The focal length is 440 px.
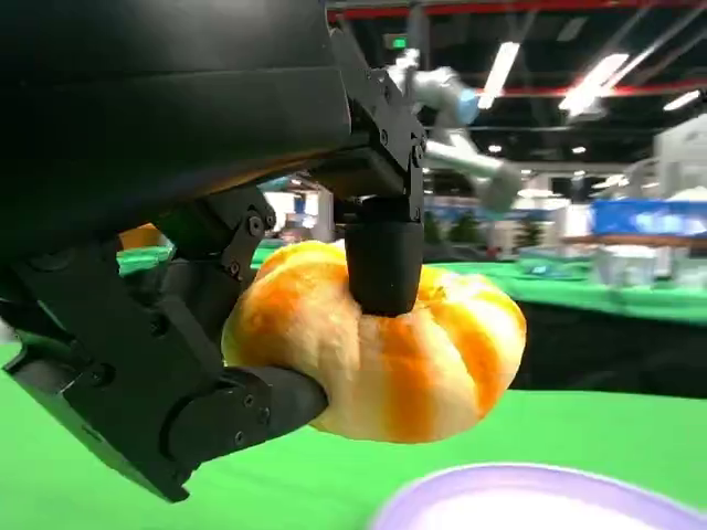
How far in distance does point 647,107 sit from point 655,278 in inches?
186.55

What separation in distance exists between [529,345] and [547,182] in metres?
4.357

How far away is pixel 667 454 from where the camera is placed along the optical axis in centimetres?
32.8

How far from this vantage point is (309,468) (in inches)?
11.87

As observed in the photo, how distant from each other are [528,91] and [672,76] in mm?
1243

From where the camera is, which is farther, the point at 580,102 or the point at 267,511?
the point at 580,102

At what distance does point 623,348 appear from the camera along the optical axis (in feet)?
2.516

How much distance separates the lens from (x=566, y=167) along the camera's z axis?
462.4cm

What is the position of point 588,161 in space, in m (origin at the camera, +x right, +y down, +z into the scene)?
(2.444, -1.126, 4.616)

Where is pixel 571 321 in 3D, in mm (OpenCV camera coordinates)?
(374, 98, 764)

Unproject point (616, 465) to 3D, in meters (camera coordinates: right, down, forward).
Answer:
(0.187, 0.145, 0.311)

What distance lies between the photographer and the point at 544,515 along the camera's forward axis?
242 millimetres

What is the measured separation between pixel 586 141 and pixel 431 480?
5.175m

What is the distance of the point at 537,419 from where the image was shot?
1.290 feet

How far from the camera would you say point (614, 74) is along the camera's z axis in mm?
3980

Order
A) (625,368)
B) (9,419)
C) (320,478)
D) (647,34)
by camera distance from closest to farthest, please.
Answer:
1. (320,478)
2. (9,419)
3. (625,368)
4. (647,34)

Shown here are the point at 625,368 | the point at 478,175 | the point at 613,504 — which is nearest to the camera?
the point at 613,504

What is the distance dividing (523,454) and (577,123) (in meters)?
5.075

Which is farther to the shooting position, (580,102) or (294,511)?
(580,102)

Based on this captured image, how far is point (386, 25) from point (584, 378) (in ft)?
10.730

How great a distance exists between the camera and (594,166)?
15.146 ft

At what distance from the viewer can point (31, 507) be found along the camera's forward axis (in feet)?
0.829

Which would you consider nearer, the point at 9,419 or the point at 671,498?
the point at 671,498
